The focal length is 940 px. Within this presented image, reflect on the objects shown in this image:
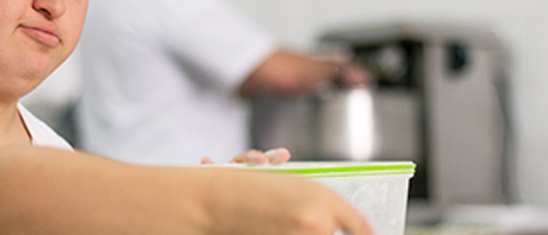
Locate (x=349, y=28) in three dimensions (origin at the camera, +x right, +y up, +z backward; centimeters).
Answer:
(24, 28, -296)

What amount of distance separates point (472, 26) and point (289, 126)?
60 cm

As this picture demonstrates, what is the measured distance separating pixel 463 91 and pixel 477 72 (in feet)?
0.21

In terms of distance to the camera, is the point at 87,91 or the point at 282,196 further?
the point at 87,91

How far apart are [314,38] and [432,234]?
1.23 m

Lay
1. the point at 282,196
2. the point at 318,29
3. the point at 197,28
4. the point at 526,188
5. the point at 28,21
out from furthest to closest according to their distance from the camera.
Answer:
the point at 318,29 → the point at 526,188 → the point at 197,28 → the point at 28,21 → the point at 282,196

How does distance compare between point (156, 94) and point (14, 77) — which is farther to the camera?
point (156, 94)

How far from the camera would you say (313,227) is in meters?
0.54

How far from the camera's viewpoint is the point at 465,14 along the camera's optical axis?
285cm

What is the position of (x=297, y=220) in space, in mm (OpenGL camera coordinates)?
(14, -60, -547)

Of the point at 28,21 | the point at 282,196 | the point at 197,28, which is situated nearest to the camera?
the point at 282,196

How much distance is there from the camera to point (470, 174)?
2.63m

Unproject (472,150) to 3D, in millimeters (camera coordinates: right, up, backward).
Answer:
(550, -92, -2627)

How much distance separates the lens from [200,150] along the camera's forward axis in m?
2.30

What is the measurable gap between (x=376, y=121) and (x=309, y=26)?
83cm

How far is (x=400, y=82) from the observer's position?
261 cm

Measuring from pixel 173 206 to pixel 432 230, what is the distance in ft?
5.69

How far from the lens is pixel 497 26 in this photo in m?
2.78

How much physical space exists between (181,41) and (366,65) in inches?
24.0

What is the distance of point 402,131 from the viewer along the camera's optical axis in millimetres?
2557

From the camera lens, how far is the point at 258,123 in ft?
9.12

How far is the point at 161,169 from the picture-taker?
603mm

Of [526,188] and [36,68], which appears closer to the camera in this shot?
[36,68]
